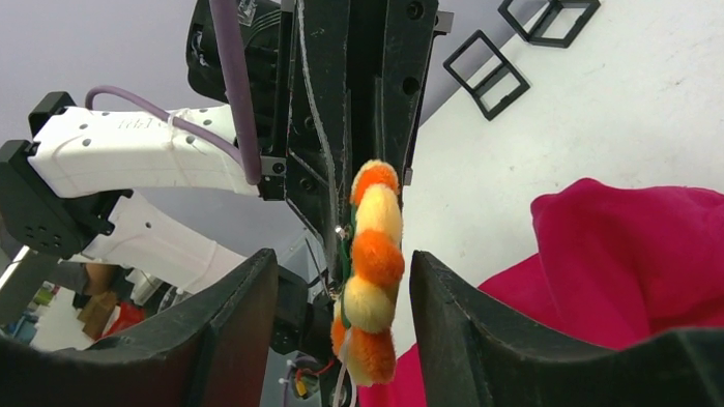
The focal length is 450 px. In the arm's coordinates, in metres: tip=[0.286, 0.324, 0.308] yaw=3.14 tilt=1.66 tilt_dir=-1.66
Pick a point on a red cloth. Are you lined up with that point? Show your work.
Red cloth: at (661, 259)
Going straight down, the gripper lands at: (356, 265)
Error right in the picture ≈ 0.063 m
Error up in the picture ≈ 0.090 m
Picture right, in the arm's axes = (cos(yaw), sin(yaw)) = (cos(3.14), sin(3.14)) = (-1.000, 0.002)
Picture up, in the arm's axes = (-sin(yaw), cos(yaw)) = (-0.002, -1.000)
Move = error right × picture right + error up × picture up = 0.063 × (-1.000, 0.002) + 0.090 × (-0.002, -1.000) = (-0.063, -0.090) m
New position = tip + move = (0.286, 0.324) + (-0.063, -0.090) = (0.223, 0.234) m
Length of the move = √((-0.063)² + (-0.090)²) = 0.110 m
Lined up (within 0.02 m)? 0.110 ≥ 0.02, so no
